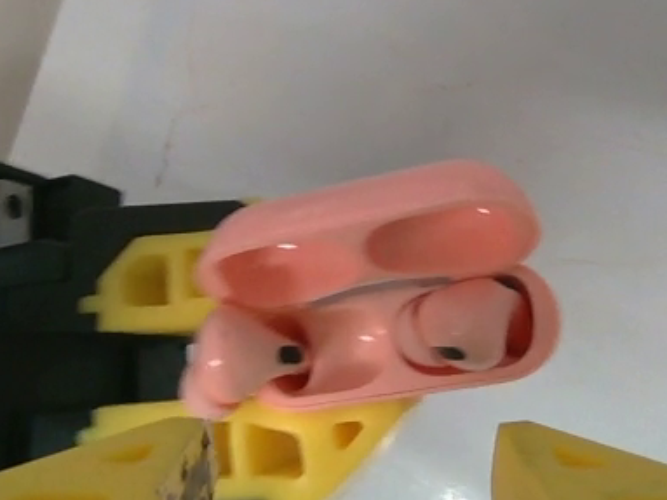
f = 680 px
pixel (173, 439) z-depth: 3.3 inches
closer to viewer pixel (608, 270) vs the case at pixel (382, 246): the case at pixel (382, 246)
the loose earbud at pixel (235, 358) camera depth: 4.8 inches
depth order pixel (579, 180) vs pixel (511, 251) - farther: pixel (579, 180)
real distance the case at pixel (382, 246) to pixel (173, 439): 1.9 inches
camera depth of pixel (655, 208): 9.6 inches
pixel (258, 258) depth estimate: 4.8 inches
